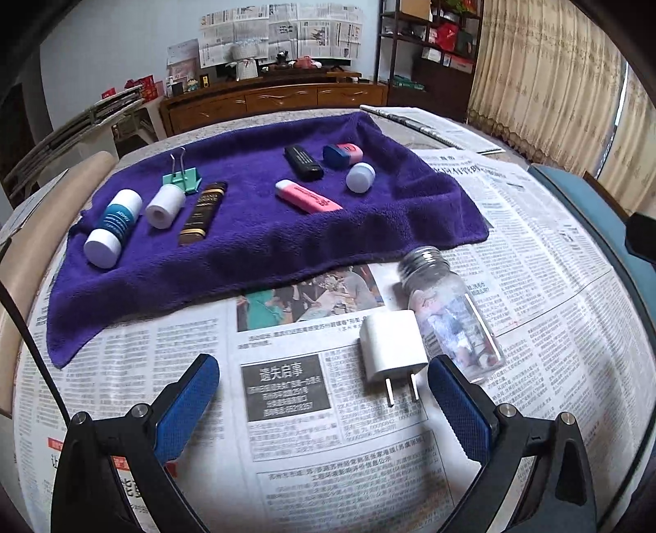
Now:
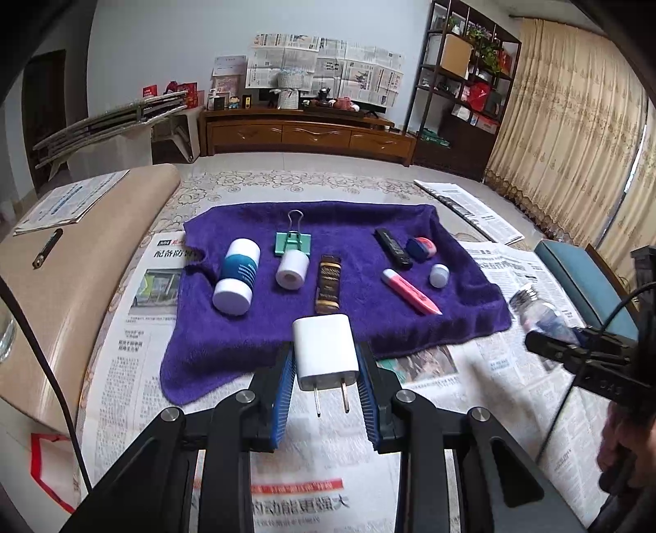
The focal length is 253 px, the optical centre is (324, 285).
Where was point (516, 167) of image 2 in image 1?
[499, 104]
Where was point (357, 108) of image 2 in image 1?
[319, 64]
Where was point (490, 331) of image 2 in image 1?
[448, 241]
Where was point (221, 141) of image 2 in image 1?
[186, 124]
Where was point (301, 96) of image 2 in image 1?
[260, 64]
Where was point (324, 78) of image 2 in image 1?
[280, 43]
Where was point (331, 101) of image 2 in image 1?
[290, 62]
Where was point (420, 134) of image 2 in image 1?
[391, 81]
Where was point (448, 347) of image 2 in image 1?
[370, 267]
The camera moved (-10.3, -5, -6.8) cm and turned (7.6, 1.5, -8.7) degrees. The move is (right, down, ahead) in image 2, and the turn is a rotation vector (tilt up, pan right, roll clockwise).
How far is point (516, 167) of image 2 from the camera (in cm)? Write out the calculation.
Same point in image 1: (499, 104)
Lens distortion: too large to triangulate
Estimated depth ≈ 180.6 cm
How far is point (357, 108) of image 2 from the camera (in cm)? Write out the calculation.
Same point in image 1: (319, 64)
Lens distortion: too large to triangulate
Estimated depth ≈ 164.9 cm
